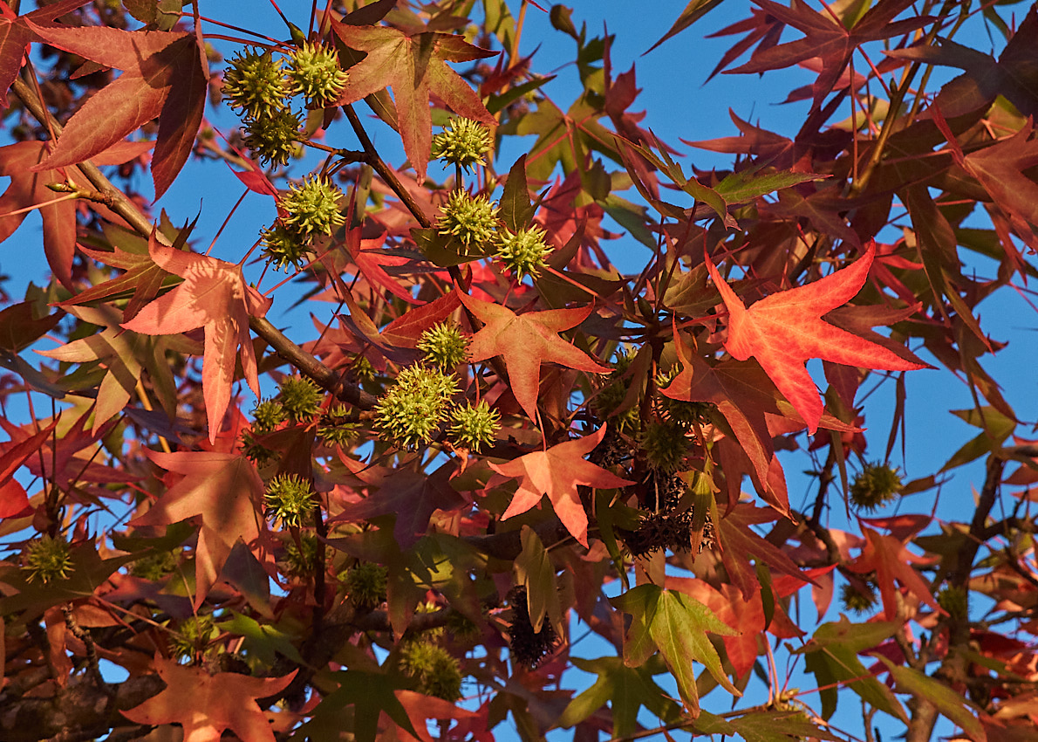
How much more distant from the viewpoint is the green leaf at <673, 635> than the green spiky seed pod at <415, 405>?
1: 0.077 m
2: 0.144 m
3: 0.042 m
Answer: 1
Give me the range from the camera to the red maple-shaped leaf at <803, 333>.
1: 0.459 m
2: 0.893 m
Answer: 1
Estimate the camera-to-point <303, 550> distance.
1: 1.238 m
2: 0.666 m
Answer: 2
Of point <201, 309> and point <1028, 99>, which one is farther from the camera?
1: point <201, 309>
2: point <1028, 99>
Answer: 2
